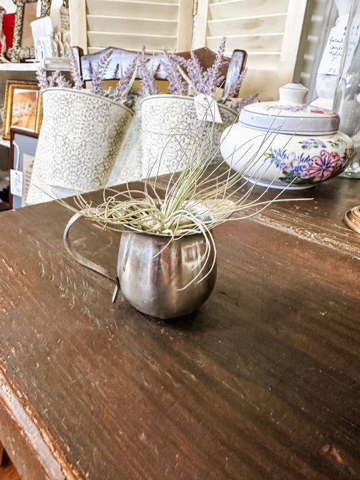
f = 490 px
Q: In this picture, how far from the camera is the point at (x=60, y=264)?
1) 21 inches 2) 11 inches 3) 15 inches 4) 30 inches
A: 3
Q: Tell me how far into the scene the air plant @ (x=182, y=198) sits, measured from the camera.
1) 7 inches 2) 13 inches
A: 2
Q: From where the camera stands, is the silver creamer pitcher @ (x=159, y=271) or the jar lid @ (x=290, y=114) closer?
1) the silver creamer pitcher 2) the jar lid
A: 1
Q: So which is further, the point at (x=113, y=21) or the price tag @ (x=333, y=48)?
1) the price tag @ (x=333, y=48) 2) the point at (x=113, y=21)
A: 2
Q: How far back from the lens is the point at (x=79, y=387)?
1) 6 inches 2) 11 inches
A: 2
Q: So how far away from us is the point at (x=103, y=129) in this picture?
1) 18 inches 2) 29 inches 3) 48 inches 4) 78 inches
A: 2
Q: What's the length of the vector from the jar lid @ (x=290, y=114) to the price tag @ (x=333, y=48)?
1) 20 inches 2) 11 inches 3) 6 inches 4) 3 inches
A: 2
